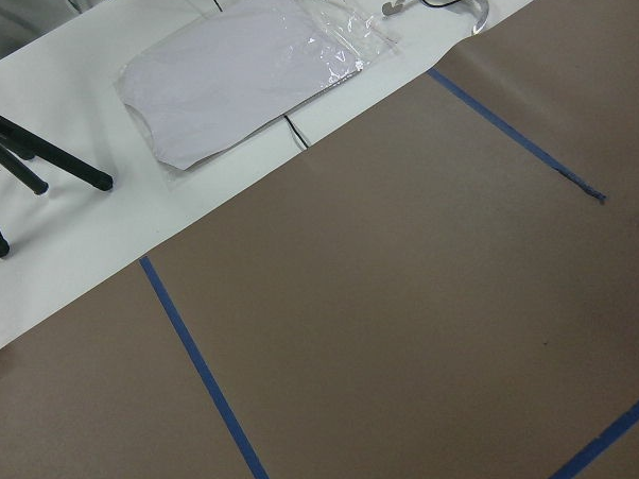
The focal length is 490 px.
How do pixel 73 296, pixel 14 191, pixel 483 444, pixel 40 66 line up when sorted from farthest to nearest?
pixel 40 66
pixel 14 191
pixel 73 296
pixel 483 444

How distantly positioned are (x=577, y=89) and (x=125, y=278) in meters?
0.537

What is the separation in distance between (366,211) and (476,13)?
465mm

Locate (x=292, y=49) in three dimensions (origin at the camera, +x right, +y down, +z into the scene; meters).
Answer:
(-0.044, -0.311, 0.812)

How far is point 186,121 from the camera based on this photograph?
0.774 metres

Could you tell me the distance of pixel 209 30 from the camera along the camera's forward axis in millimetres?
874

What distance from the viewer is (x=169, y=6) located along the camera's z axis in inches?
36.97

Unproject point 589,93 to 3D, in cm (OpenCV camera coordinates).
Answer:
(29.6, -16.0, 54.1)

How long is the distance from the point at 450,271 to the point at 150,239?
0.416 meters

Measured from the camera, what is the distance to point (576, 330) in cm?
42.2

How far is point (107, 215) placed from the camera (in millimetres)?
715

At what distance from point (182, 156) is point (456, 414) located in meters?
0.532

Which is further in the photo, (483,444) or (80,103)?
(80,103)

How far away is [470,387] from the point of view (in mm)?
415

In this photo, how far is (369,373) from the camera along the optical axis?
43.6 centimetres

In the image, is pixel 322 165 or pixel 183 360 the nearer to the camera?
pixel 183 360

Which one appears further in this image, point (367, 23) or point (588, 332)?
point (367, 23)

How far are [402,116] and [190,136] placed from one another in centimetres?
34.7

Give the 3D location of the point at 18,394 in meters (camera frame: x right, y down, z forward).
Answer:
(-0.298, 0.154, 0.487)

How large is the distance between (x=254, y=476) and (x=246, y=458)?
0.016 meters

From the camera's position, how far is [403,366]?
0.434 meters

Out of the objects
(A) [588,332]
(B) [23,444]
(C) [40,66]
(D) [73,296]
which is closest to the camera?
(A) [588,332]

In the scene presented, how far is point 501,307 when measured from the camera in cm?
44.3
